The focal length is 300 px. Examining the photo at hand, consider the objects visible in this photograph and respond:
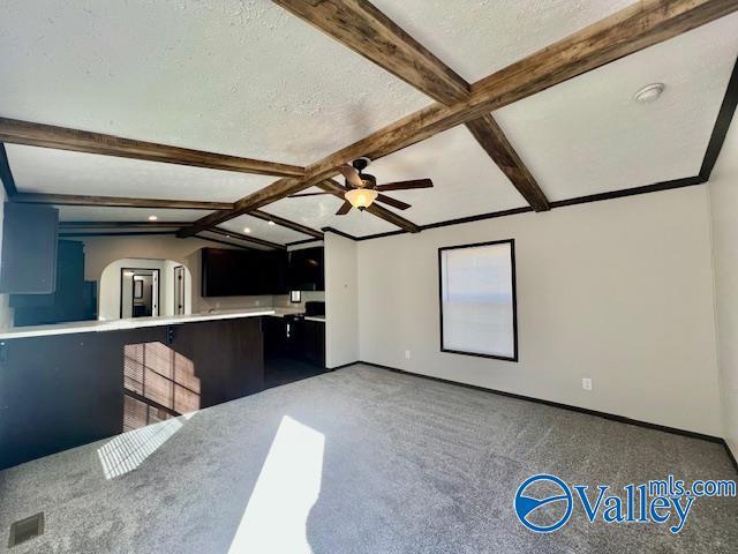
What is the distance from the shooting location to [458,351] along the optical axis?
448 cm

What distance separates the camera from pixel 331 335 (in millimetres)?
5422

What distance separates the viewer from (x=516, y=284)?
392 centimetres

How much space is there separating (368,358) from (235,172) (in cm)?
400

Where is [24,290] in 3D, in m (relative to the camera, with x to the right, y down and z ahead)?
(-3.20, 0.12, 2.80)

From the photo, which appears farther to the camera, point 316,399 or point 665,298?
point 316,399

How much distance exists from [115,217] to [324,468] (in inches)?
189

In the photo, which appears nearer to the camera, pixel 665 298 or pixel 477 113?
pixel 477 113

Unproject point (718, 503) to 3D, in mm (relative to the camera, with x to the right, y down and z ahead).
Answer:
(2351, 1522, 2023)

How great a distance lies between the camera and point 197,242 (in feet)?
21.2

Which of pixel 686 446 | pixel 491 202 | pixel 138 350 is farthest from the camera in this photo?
pixel 491 202

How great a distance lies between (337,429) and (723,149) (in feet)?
13.3

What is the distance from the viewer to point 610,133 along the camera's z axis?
2359 millimetres

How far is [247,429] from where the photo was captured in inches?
124

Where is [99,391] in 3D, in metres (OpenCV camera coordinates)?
(-2.71, 1.16, 3.03)

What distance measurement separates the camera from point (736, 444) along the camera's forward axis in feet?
7.70

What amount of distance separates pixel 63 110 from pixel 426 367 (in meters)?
4.81

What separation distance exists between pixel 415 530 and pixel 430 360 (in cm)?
307

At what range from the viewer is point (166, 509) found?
2025 millimetres

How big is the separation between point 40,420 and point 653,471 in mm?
5219

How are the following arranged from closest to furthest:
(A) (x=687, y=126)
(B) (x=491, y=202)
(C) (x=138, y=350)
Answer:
(A) (x=687, y=126)
(C) (x=138, y=350)
(B) (x=491, y=202)

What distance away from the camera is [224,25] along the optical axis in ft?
4.54

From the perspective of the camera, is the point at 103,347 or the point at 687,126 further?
the point at 103,347
